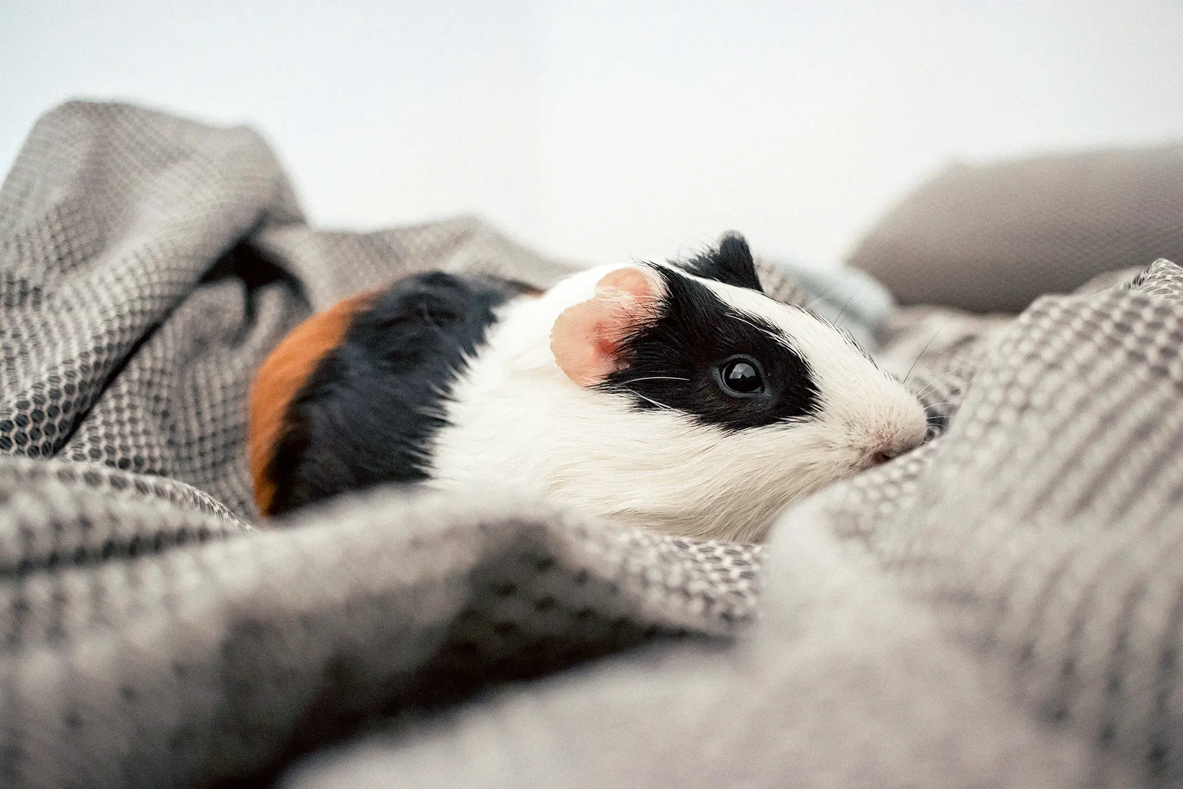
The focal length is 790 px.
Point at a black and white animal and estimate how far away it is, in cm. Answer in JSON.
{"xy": [581, 395], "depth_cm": 21.8}
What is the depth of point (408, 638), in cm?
10.8
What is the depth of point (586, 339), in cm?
21.6
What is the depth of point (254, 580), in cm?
10.3
